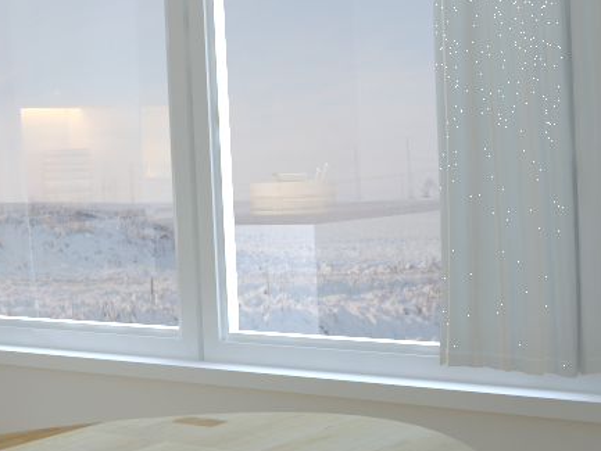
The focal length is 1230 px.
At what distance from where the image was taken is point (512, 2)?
3142 mm

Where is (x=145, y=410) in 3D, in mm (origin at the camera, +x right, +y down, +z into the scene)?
(-510, 600, 4065)

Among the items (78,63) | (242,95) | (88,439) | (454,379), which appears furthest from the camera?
(78,63)

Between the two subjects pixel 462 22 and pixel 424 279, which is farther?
pixel 424 279

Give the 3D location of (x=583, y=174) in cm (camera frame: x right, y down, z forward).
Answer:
(68, -13, 307)

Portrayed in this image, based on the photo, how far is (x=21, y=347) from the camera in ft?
14.5

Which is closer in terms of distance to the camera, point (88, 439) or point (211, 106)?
point (88, 439)

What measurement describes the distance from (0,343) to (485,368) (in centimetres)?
195

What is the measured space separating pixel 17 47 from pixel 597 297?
7.79 feet

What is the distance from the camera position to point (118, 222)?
13.8ft

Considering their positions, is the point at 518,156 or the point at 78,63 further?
the point at 78,63

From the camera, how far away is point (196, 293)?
400 centimetres

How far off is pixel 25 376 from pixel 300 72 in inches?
60.8

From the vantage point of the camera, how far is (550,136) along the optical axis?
309 centimetres

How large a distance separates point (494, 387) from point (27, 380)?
1.80 m

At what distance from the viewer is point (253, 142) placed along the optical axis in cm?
386

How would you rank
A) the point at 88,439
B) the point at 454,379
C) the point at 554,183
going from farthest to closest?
the point at 454,379 → the point at 554,183 → the point at 88,439

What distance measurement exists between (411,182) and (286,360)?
687 mm

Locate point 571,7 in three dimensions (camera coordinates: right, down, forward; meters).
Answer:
(0.66, -0.54, 3.06)

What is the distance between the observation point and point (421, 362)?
3.54 metres

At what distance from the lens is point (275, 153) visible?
381 centimetres

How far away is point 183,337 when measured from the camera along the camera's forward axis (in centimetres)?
403

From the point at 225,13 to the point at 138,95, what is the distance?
0.46 meters
